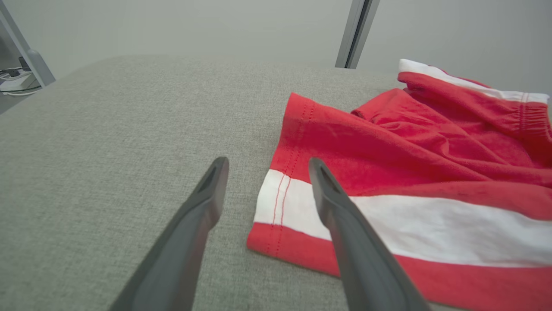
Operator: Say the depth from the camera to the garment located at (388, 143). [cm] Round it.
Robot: 14 cm
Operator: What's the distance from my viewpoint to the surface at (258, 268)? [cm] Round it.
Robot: 12 cm
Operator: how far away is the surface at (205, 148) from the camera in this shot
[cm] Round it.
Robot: 18 cm
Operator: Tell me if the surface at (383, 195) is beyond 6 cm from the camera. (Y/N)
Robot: Y
